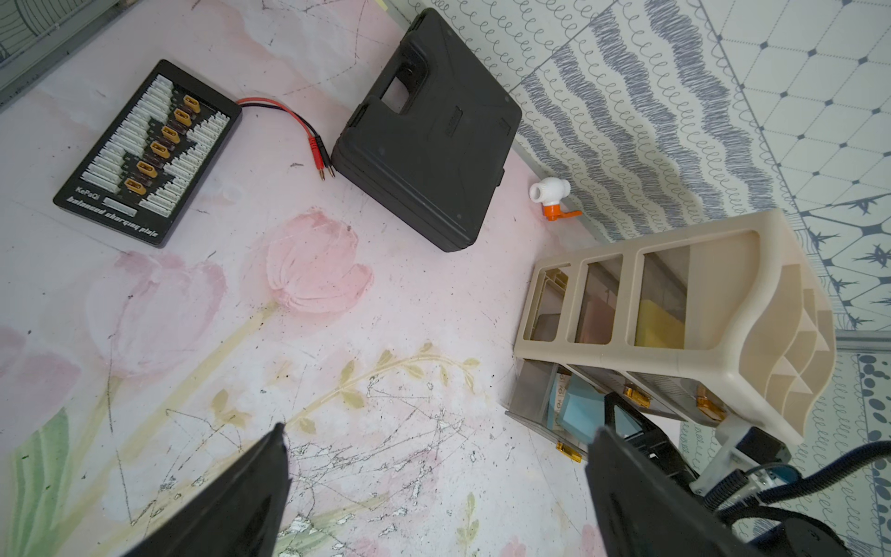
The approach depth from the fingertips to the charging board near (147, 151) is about 216 mm.
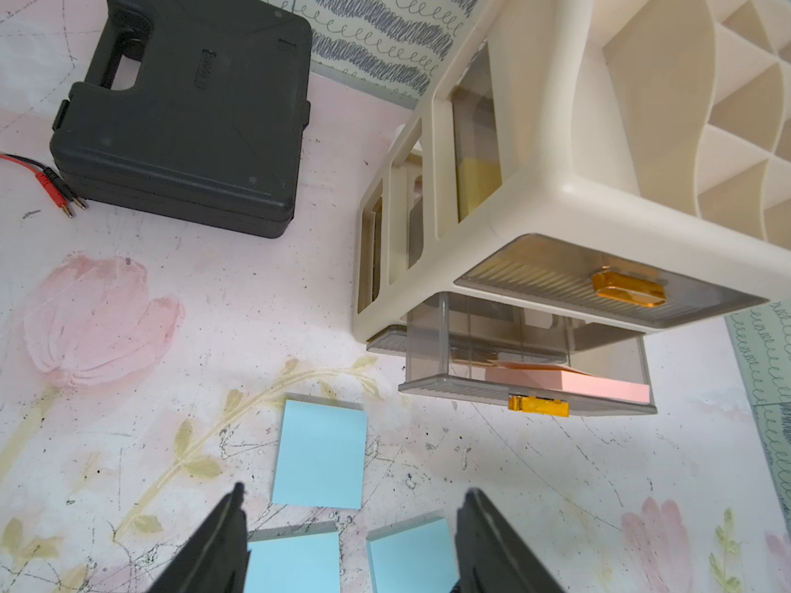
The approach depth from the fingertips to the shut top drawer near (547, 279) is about 133 mm.
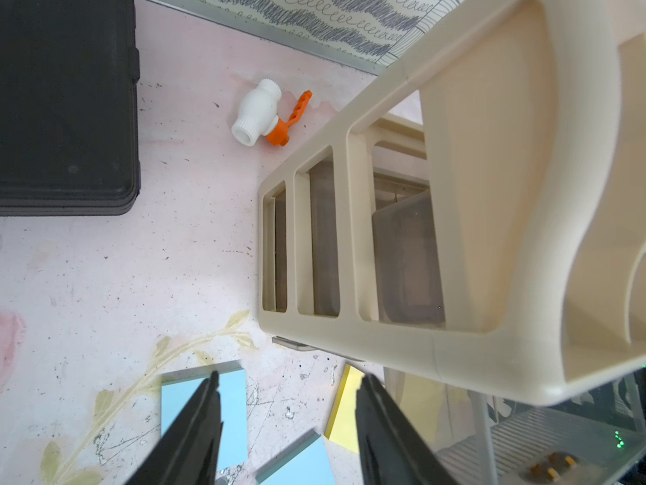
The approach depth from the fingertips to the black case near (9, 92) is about 150 mm.
